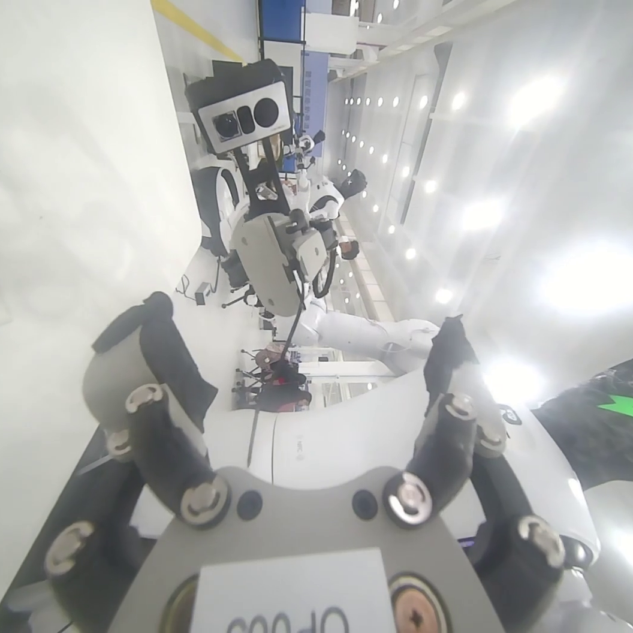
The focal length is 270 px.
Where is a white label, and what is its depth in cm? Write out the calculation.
Position in the image: (338, 592)
Edge pixels: (198, 590), (388, 590)
Size in the image = 388 - 198 = 190 px
Real size ≈ 3.7 cm
Distance = focal length × real size / size in the image = 270 × 3.7 / 190 = 5.3 cm
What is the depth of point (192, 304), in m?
2.246
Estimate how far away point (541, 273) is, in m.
2.928
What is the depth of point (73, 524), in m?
0.069
